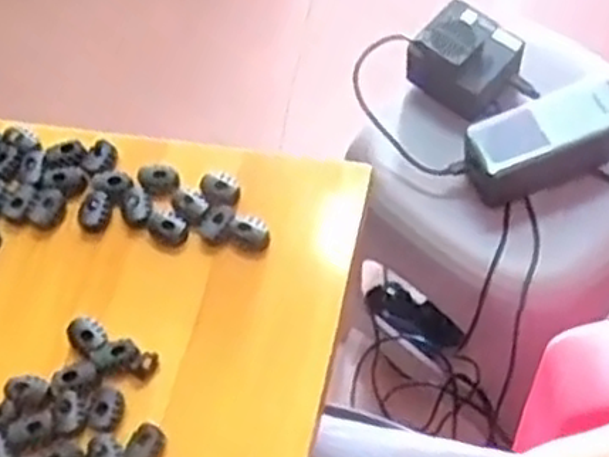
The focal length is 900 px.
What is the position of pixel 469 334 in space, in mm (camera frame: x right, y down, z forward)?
(139, 89, 747)

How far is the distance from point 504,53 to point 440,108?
7.4cm

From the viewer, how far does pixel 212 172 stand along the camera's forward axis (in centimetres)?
52.2

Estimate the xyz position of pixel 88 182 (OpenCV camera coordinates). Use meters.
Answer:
(-0.119, -0.025, 0.532)

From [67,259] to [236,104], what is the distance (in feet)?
3.173

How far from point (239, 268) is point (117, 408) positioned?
0.097 m

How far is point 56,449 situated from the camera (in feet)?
1.481

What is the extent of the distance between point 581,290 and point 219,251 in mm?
361

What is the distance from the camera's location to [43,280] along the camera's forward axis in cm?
51.2

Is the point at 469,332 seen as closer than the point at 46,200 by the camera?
No

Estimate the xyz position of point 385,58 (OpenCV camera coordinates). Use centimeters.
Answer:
(7.0, -14.4, 77.9)

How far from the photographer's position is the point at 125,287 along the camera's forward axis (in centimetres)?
50.4

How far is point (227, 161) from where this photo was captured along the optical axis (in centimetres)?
52.3

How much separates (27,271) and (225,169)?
119mm

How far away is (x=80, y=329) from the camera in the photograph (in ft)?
1.581

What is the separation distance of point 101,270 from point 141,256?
22 millimetres

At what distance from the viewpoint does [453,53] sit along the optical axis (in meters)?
0.749

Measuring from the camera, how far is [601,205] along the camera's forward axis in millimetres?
717

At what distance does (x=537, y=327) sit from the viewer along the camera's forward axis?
0.736 meters

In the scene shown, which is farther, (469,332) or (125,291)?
(469,332)

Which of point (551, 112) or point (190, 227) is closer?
point (190, 227)
